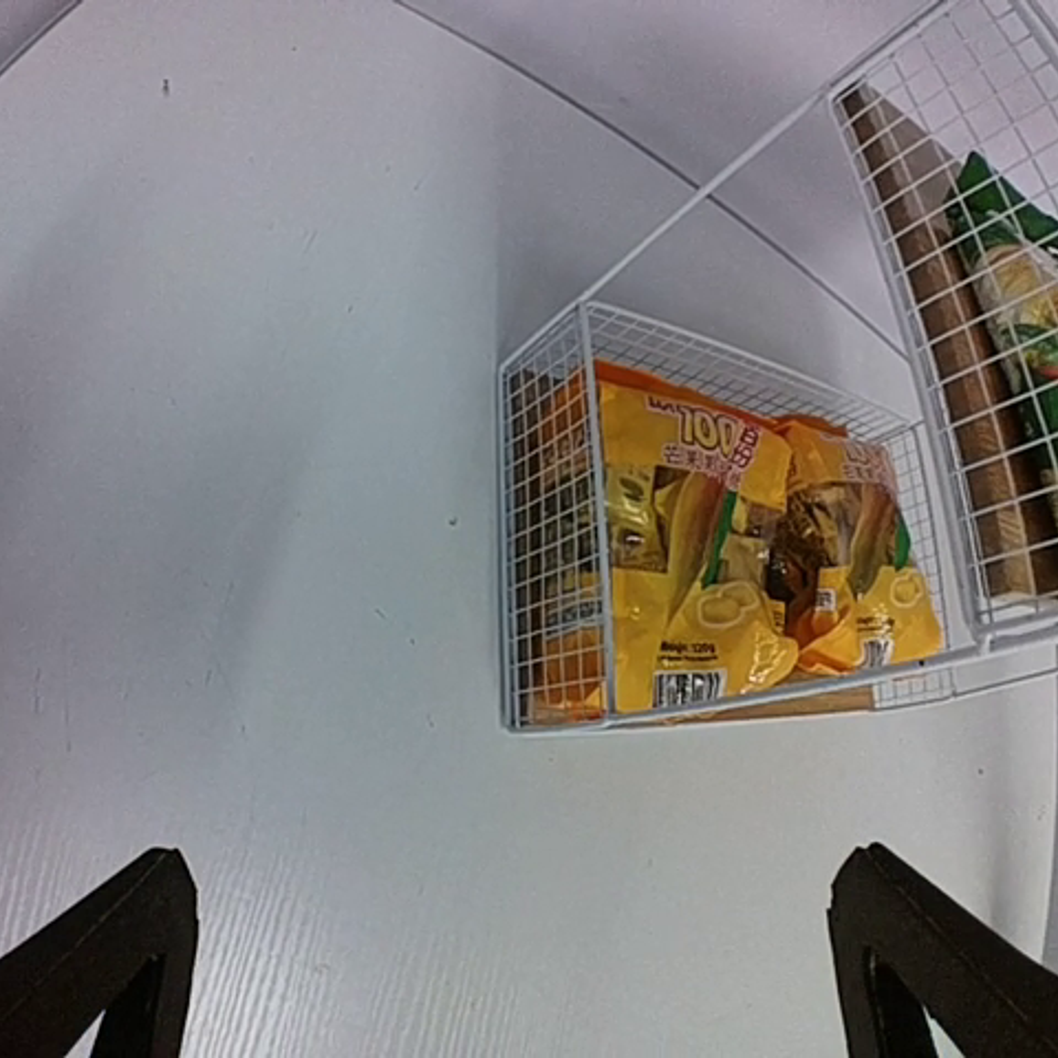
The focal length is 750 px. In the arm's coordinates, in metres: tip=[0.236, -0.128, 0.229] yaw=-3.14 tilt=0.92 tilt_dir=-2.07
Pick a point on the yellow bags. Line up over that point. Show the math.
Yellow bags: at (682, 552)
Spot straight below the gripper: (213, 800)
Error right in the image ≈ 0.181 m
Error up in the image ≈ 0.115 m
Image right, in the arm's axes = (cos(yaw), sin(yaw)) = (cos(-3.14), sin(-3.14)) = (-1.000, -0.002)
Image up, in the arm's axes = (-sin(yaw), cos(yaw)) = (0.002, -1.000)
Move = error right × image right + error up × image up = 0.181 × (-1.000, -0.002) + 0.115 × (0.002, -1.000) = (-0.181, -0.115) m
Goal = tip + move = (0.236, -0.128) + (-0.181, -0.115) = (0.055, -0.243) m
Length of the move = √((-0.181)² + (-0.115)²) = 0.214 m
Already lined up (within 0.02 m)? 0.214 ≥ 0.02, so no
